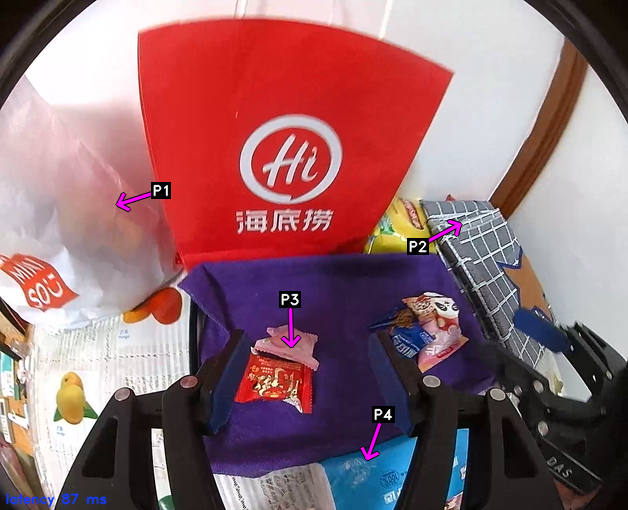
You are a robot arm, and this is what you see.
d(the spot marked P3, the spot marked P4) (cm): 11.6
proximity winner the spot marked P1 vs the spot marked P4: spot marked P4
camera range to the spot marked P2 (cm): 36.1
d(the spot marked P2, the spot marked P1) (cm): 48.4
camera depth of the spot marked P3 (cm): 19.9
